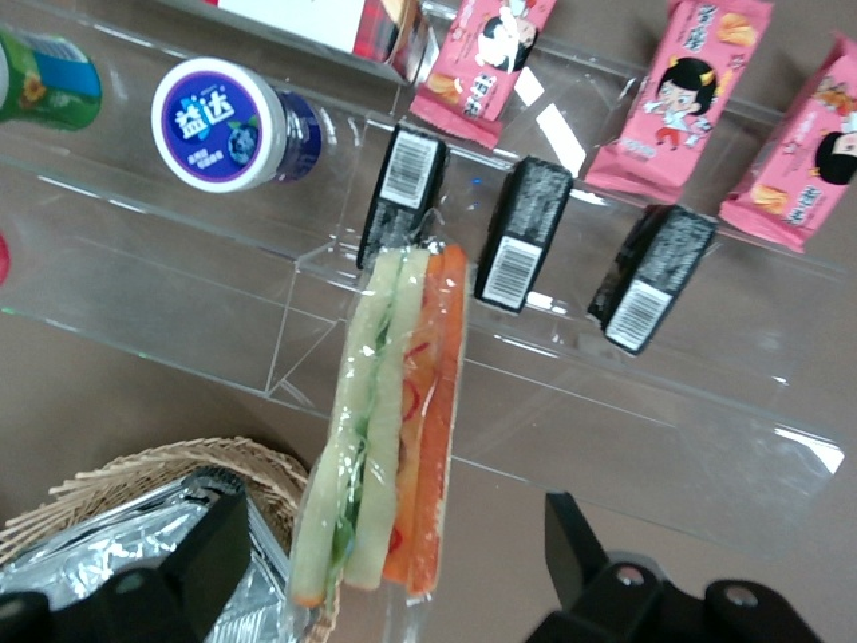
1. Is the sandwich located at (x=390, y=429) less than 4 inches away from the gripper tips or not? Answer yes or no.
yes
